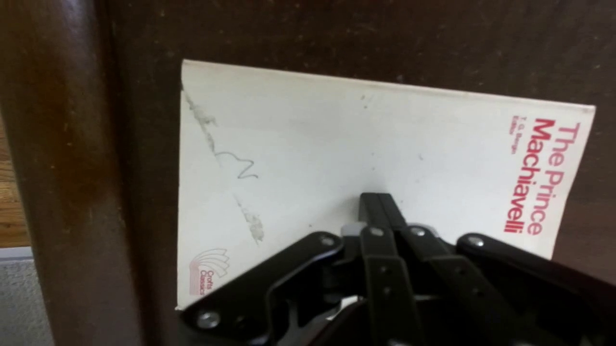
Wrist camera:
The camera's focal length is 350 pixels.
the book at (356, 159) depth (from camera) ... 6.7in
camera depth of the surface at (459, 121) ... 6.6in
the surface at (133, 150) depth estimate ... 6.6in
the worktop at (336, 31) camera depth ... 6.2in
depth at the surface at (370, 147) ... 6.7in
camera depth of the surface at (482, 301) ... 3.4in
